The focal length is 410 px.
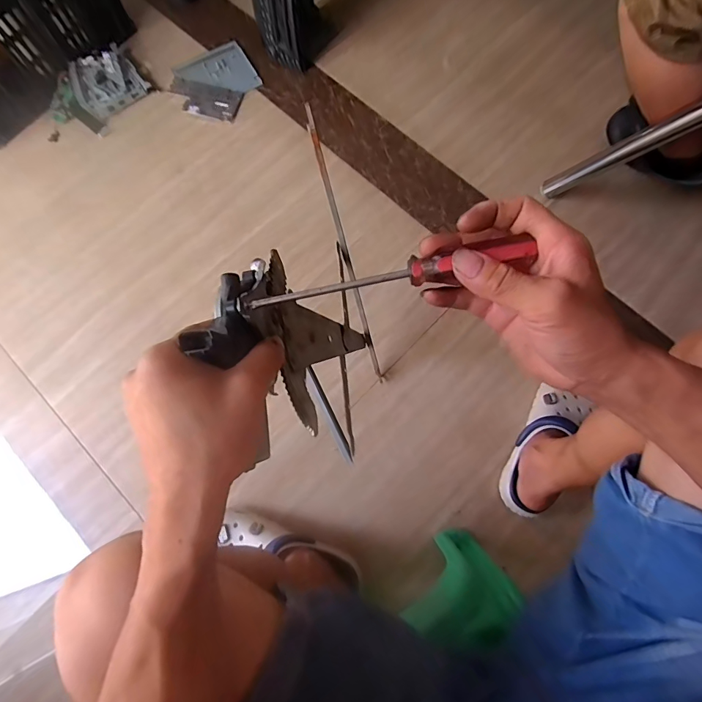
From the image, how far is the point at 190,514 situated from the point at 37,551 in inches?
61.05

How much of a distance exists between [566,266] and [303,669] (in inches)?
14.10

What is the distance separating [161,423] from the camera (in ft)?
0.774

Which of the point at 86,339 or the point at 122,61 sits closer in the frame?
the point at 86,339

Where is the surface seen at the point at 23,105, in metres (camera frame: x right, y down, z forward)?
(-0.764, -0.572, 0.958)

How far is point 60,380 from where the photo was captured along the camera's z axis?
846 mm

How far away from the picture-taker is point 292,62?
990mm

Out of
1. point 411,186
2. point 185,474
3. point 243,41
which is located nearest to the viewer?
point 185,474

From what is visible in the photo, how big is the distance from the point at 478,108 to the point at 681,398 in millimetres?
923

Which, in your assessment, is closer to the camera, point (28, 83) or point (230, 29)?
point (28, 83)

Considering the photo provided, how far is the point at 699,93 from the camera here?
563 millimetres

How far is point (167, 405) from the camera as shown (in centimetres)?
23.8

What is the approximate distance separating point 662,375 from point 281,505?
26.11 inches

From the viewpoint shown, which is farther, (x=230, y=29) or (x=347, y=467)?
(x=230, y=29)

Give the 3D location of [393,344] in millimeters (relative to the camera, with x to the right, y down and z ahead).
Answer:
(88, -13, 844)

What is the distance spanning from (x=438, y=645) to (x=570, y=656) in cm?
12.4

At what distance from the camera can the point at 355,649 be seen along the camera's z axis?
375 mm

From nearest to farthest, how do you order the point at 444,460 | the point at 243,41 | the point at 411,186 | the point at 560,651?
the point at 560,651, the point at 444,460, the point at 411,186, the point at 243,41

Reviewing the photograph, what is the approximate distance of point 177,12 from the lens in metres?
1.077

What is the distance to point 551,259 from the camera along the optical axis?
10.32 inches

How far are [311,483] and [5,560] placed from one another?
1160mm

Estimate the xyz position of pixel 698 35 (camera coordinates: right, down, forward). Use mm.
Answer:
(436, -396, 515)

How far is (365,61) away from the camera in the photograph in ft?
3.302
